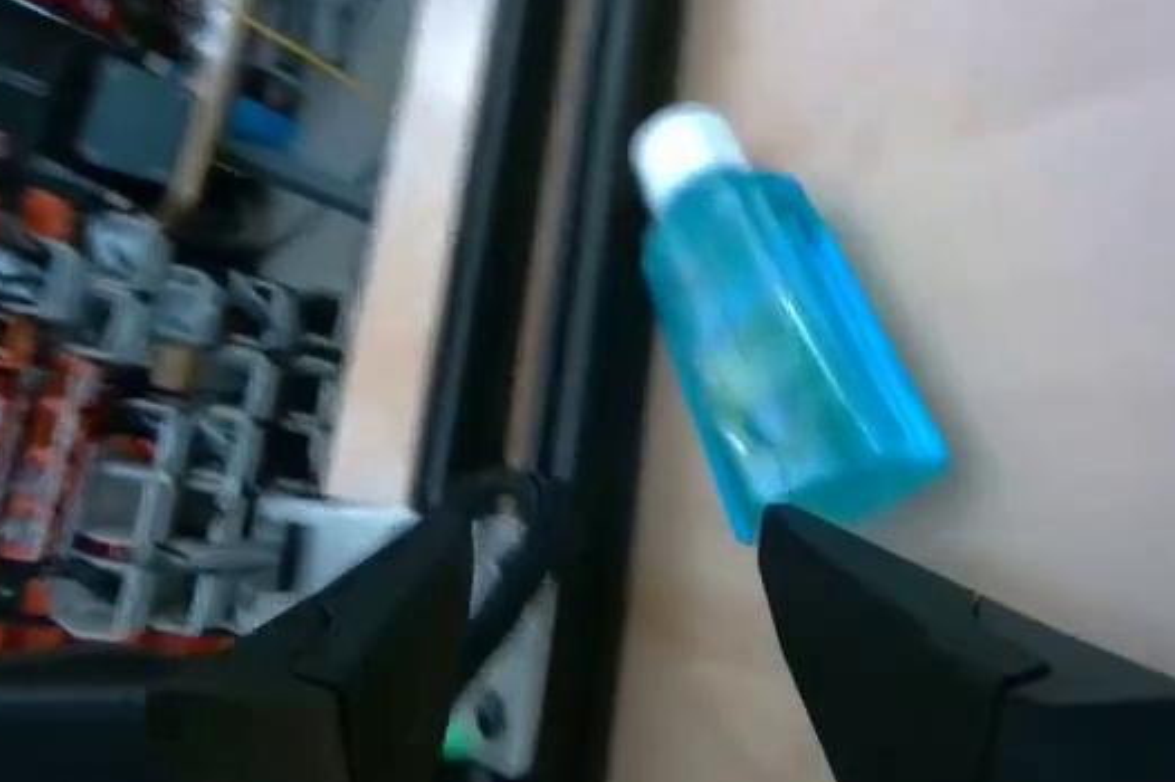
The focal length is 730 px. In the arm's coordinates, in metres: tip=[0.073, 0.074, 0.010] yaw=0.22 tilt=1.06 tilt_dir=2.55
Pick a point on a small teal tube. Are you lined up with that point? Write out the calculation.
Small teal tube: pixel (780, 347)
Spot straight below the gripper: (775, 551)
Offset right in the picture ≈ 0.016 m
Offset up in the picture ≈ 0.031 m
Picture right, in the arm's axes = (cos(yaw), sin(yaw)) = (cos(0.22), sin(0.22)) = (0.976, 0.218)
Picture up, in the arm's axes = (-sin(yaw), cos(yaw)) = (-0.218, 0.976)
Move = offset right · picture right + offset up · picture up = 0.016 · (0.976, 0.218) + 0.031 · (-0.218, 0.976) = (0.009, 0.034) m
Target = tip + move = (0.073, 0.074) + (0.009, 0.034) = (0.082, 0.108) m
Length of the move = √(0.009² + 0.034²) = 0.035 m
Lined up (within 0.02 m)? 0.035 ≥ 0.02, so no
